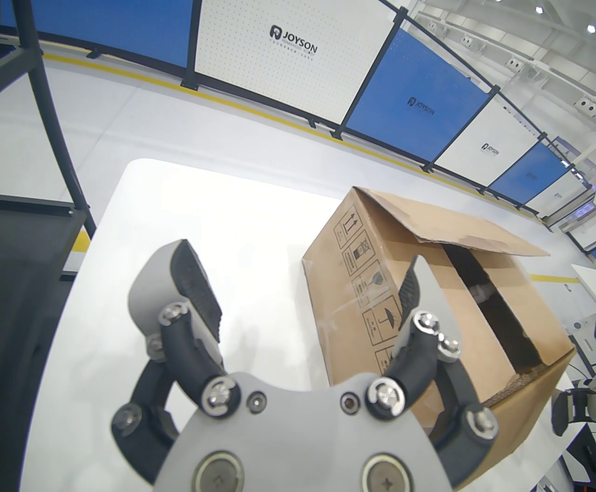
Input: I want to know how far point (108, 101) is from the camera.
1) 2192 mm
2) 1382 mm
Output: 2) 1382 mm
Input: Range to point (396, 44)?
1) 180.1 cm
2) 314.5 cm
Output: 1) 180.1 cm
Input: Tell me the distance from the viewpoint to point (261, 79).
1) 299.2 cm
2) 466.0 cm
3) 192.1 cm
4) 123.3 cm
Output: 3) 192.1 cm
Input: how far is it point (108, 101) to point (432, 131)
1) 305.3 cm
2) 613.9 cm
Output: 1) 305.3 cm
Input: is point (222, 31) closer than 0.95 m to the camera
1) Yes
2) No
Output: 2) No
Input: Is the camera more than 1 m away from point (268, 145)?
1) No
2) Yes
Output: 2) Yes
